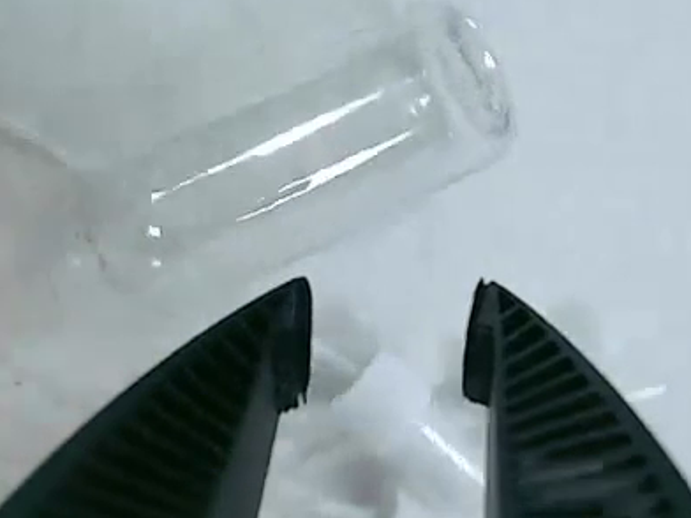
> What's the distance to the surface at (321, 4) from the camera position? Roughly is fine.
It's roughly 204 mm from the lens.
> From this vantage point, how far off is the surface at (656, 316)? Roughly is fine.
That's 220 mm.
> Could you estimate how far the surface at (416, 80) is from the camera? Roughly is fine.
Approximately 208 mm.
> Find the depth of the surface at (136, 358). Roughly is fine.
The depth is 204 mm.
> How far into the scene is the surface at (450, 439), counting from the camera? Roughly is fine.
The depth is 198 mm.
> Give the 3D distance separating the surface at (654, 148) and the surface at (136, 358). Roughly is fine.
Somewhere around 149 mm.
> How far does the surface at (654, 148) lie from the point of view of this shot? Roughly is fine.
Roughly 219 mm.
